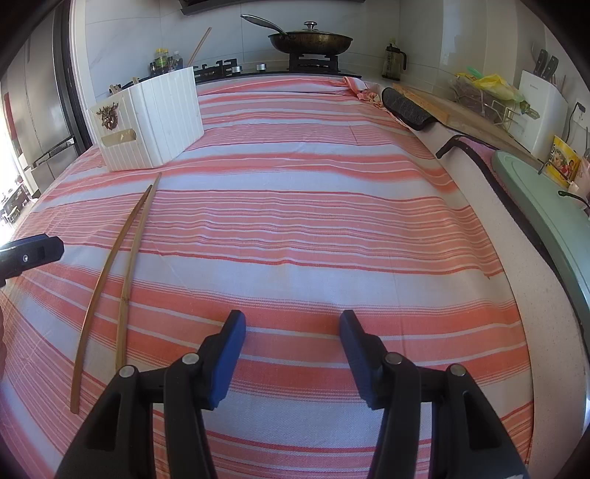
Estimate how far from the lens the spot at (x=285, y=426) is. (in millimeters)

86 millimeters.

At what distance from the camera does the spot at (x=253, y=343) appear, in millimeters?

114 millimeters.

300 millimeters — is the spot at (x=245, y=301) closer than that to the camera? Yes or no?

Yes.

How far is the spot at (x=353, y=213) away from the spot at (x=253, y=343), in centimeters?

12.4 centimeters.

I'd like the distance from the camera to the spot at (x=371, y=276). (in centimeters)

13.9 centimeters.

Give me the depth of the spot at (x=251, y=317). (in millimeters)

124 millimeters.

